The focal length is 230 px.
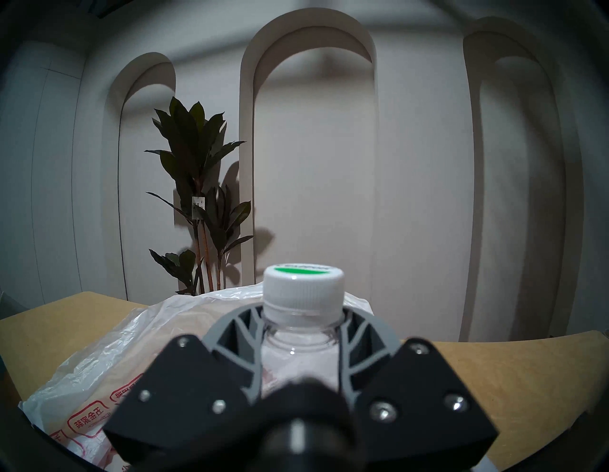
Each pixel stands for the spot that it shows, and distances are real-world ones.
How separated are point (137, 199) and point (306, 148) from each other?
4.769ft

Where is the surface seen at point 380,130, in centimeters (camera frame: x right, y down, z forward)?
(42.0, -55.4, 117.8)

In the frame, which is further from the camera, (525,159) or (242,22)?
(242,22)

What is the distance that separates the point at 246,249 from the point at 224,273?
0.20 metres

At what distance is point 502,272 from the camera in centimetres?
126.2

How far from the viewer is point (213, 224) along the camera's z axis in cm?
128.4

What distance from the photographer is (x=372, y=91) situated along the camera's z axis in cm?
132.6

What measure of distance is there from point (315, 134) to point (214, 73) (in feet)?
2.48

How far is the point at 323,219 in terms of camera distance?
4.845 feet

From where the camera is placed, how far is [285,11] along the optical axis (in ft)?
3.94

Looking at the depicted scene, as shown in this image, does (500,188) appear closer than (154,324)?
No

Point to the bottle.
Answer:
(303, 286)

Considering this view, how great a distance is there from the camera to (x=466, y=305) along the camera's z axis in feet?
4.37

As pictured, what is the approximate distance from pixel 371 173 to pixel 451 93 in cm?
61.0

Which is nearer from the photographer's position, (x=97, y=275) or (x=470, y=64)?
(x=470, y=64)

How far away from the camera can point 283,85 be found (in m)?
1.45

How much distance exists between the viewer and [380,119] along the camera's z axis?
46.15 inches

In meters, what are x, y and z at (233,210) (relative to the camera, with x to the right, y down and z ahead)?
(-0.415, -0.155, 1.391)
